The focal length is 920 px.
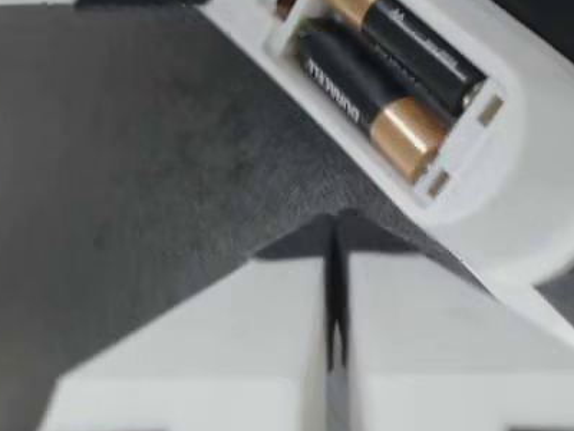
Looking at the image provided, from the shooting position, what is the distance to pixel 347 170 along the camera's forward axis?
0.800 feet

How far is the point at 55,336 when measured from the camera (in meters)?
0.337

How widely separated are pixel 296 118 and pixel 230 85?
2.7 centimetres

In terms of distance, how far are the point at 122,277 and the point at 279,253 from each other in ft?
0.701

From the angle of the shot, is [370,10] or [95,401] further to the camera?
[370,10]

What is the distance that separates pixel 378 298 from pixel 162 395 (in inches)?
1.05

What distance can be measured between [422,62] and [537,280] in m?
0.054

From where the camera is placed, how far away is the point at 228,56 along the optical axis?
0.270 meters

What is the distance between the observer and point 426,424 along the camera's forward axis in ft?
0.208

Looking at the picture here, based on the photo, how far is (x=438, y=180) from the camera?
198 millimetres

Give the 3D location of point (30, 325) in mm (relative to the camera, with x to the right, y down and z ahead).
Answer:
(-96, 41, 346)

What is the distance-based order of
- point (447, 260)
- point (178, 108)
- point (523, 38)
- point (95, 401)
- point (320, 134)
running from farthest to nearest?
point (178, 108), point (320, 134), point (447, 260), point (523, 38), point (95, 401)

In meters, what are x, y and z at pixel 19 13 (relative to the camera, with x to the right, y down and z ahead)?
(-0.097, -0.074, 0.340)

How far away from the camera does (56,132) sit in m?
0.329

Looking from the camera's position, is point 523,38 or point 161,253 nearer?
point 523,38

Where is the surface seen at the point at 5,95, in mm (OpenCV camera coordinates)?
(-106, -45, 349)

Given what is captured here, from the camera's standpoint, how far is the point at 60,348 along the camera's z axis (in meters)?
0.334

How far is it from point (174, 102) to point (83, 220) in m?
0.061

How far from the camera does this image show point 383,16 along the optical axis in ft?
0.669

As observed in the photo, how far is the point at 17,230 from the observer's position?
0.349m

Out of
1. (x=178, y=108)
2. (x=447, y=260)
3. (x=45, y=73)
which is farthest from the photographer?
(x=45, y=73)

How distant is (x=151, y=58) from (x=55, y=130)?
5.7cm
